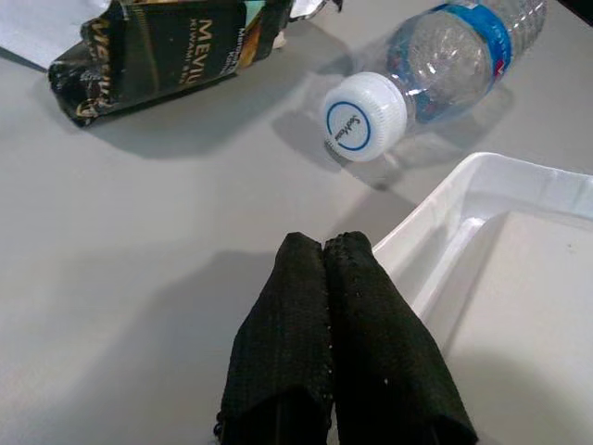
> How far does the camera sit from the spot at pixel <195, 31> (inches)? Digits only.
4.9
> Can you see a white plastic tray? Reply YES or NO.
YES
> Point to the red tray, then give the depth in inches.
not in this picture
